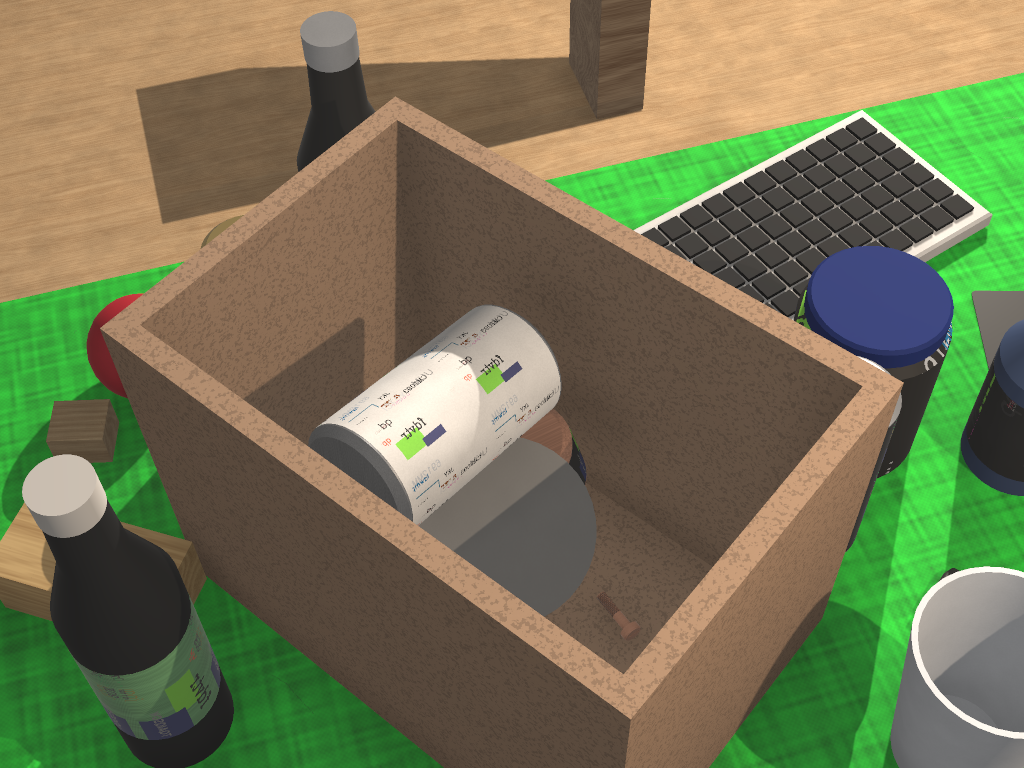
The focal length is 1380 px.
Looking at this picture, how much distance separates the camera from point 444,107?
7.777ft

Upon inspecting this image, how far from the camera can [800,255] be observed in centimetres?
91.9

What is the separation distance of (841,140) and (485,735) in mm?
541

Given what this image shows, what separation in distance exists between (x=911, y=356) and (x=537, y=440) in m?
0.204

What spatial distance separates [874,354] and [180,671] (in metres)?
0.391

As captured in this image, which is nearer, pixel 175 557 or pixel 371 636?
pixel 371 636

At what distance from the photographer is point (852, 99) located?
7.757 ft

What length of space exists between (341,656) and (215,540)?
0.092 meters

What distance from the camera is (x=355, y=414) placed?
2.083 ft

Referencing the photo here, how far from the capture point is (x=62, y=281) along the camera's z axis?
2.145 m

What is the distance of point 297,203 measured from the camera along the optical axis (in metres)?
0.677

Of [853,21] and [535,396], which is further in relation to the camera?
[853,21]

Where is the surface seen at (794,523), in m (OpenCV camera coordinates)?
(0.116, 0.057, 0.567)

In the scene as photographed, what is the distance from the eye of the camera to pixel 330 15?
74.3 centimetres

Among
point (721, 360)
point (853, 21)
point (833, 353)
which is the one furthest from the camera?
point (853, 21)

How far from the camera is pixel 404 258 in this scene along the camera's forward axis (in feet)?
2.577

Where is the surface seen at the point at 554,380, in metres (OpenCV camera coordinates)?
(0.021, -0.002, 0.689)
